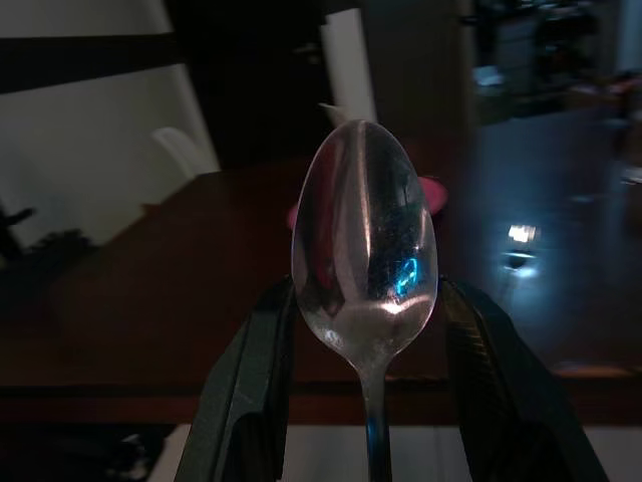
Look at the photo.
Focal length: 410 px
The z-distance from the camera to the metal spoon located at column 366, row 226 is 11.2 cm.
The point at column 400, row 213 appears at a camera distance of 11.7 cm.
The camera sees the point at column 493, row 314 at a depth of 8.8 cm.
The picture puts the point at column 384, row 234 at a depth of 11.3 cm.
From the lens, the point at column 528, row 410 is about 6.7 cm away.
